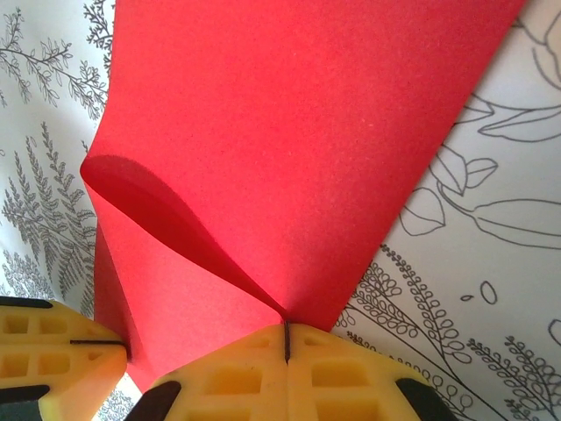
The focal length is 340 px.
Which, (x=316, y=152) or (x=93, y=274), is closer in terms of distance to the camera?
(x=316, y=152)

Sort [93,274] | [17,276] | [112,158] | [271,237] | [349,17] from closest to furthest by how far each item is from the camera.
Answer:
[349,17]
[271,237]
[112,158]
[93,274]
[17,276]

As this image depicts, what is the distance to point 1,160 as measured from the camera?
0.565ft

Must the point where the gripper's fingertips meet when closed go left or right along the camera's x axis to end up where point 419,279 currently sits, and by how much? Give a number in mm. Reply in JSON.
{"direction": "right", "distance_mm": 27}

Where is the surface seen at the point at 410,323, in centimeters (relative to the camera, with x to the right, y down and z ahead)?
(2.8, 2.4, 7.4)

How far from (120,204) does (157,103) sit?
4.5 centimetres

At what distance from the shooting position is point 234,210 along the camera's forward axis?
3.55 inches

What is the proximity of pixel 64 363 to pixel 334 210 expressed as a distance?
0.411 feet

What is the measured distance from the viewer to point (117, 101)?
0.342ft

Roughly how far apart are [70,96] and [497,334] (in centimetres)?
14.5

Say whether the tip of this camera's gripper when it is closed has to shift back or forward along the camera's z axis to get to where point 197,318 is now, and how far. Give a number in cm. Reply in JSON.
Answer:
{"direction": "forward", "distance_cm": 2.1}

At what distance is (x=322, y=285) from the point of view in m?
0.082

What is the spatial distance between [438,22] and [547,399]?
2.76 inches

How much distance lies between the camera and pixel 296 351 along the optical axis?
0.242 feet

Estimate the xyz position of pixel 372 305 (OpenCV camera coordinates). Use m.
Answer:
(0.020, 0.022, 0.078)

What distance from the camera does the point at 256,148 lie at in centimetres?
8.1

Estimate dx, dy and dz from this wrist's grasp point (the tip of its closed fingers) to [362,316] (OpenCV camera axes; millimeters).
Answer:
(17, -11, -13)

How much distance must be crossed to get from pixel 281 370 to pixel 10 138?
17.1 cm

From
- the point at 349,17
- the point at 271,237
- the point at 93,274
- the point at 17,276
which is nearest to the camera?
the point at 349,17

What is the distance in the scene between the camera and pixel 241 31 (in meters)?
0.074

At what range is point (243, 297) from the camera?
98 millimetres

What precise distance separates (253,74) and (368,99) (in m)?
0.027

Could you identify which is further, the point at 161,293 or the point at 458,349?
the point at 161,293

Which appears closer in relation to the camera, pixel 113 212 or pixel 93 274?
pixel 113 212

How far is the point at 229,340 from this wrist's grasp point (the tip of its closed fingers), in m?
0.024

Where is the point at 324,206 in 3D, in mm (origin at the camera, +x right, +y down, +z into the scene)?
(9, -1, 75)

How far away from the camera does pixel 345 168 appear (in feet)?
0.231
